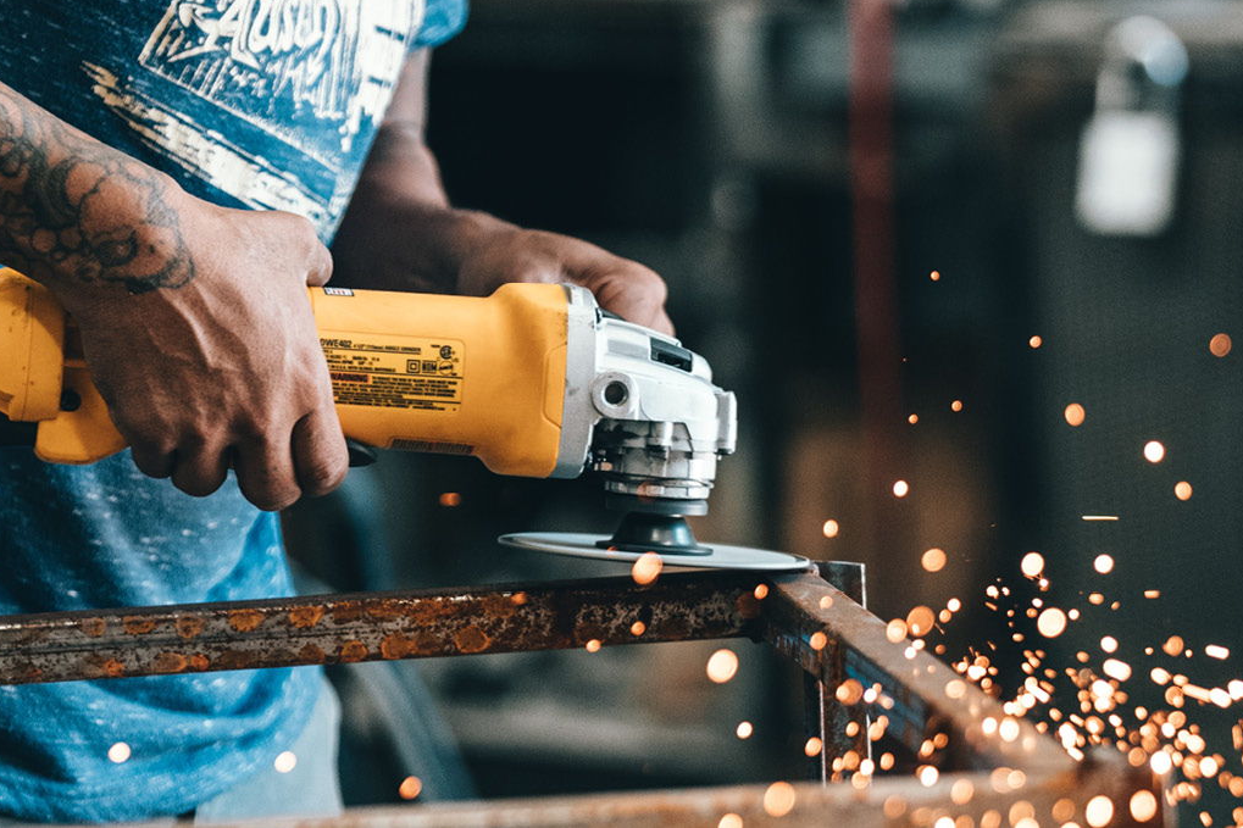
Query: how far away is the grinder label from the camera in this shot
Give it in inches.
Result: 27.0
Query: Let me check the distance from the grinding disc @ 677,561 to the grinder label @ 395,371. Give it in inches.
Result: 4.8
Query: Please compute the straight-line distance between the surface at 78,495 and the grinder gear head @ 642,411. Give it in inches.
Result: 8.9
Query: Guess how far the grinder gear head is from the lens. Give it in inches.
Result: 27.7
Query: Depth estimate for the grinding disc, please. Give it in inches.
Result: 27.0
